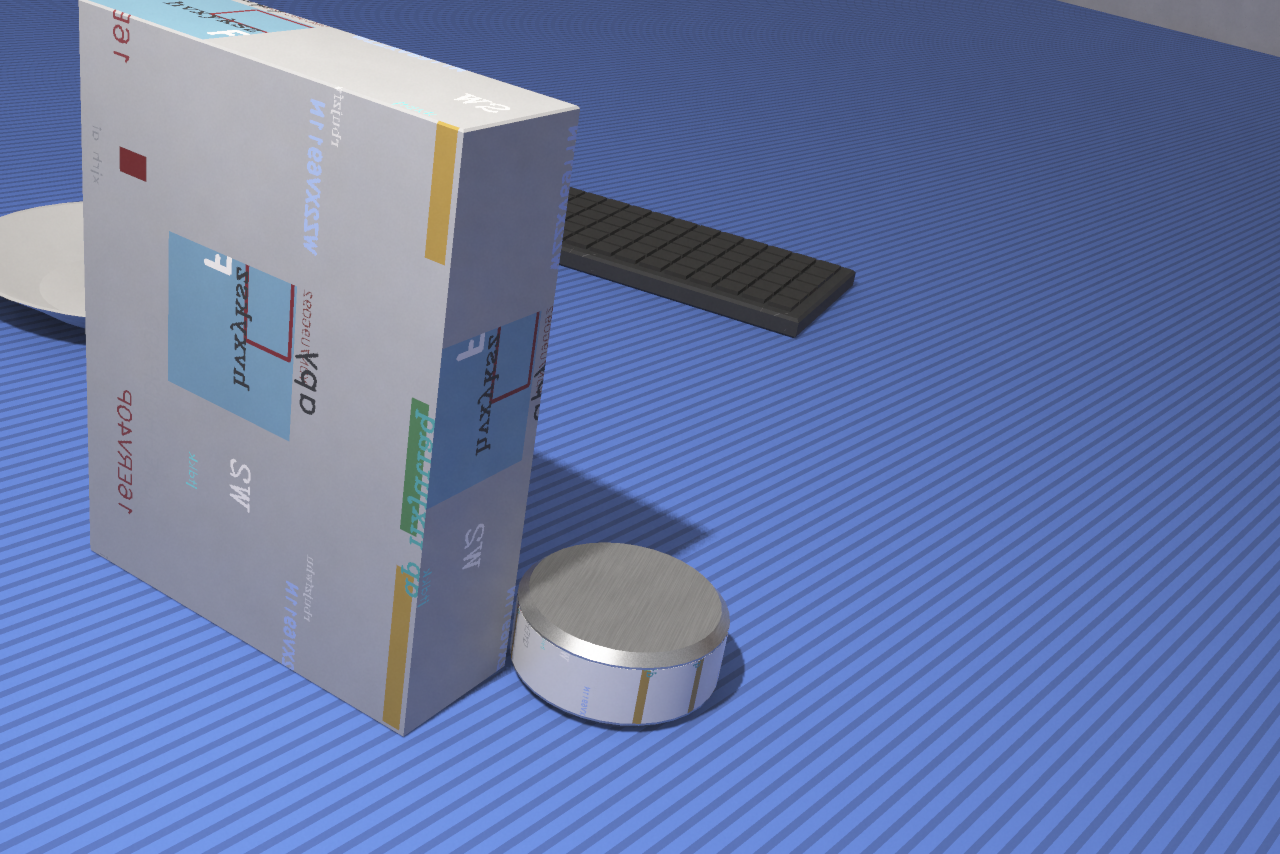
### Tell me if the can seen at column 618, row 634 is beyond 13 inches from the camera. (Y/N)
Y.

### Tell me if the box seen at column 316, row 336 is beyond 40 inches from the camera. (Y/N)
N.

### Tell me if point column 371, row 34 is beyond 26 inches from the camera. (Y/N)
Y.

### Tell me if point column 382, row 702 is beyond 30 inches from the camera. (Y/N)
N.

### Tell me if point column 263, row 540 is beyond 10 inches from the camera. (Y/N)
Y.

